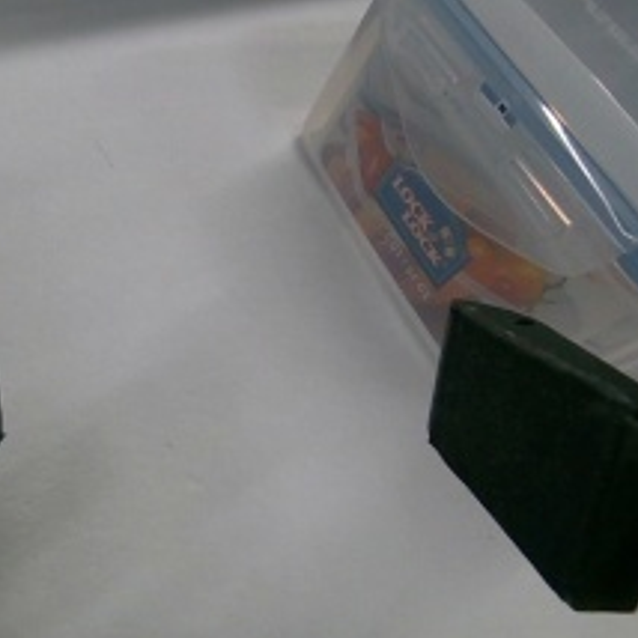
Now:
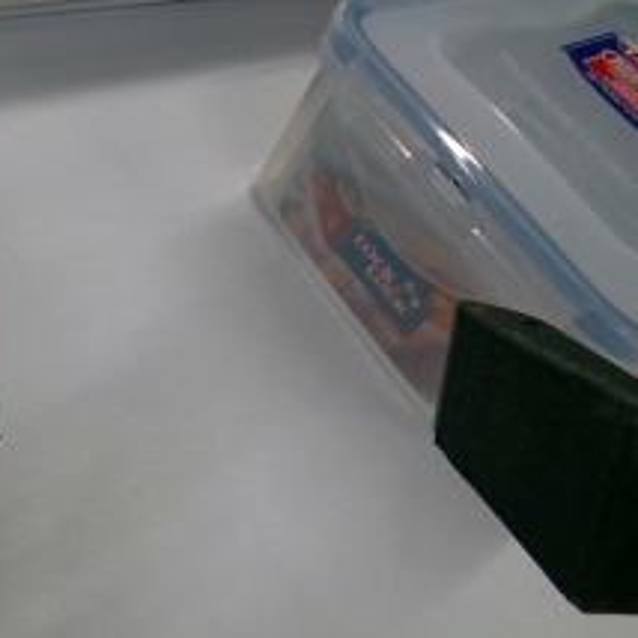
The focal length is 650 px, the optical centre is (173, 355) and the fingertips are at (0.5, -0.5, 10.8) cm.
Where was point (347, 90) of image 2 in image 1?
[395, 10]
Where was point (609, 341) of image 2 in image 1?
out of view
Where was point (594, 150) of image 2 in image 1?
out of view
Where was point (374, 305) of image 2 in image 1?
[407, 256]
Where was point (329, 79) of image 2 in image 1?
[383, 7]
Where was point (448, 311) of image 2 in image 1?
[486, 260]
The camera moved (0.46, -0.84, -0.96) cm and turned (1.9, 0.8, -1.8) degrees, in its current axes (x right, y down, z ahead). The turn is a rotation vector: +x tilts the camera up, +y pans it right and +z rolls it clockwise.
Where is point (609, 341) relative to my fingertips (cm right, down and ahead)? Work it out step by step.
Match in image 1: out of view, so can't triangulate
Estimated depth ≈ 14.3 cm
Right of the camera = (x - centre x) × depth / focal length = (609 - 173) × 14.3 / 650 = 9.6 cm
Down from the camera = (y - centre y) × depth / focal length = (341 - 355) × 14.3 / 650 = -0.3 cm
Offset = (right, down, depth) - fingertips = (9.6, -0.3, 14.3) - (0.5, -0.5, 10.8) = (9.1, 0.2, 3.5) cm
If I closed now, would that point be between the fingertips? no
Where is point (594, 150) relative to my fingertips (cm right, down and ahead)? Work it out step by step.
Match in image 1: out of view, so can't triangulate
Estimated depth ≈ 17.0 cm
Right of the camera ≈ 11.2 cm
Down from the camera ≈ -5.4 cm
Offset = (right, down, depth) - fingertips = (11.2, -5.4, 17.0) - (0.5, -0.5, 10.8) = (10.7, -4.9, 6.2) cm
If I closed now, would that point be between the fingertips? no
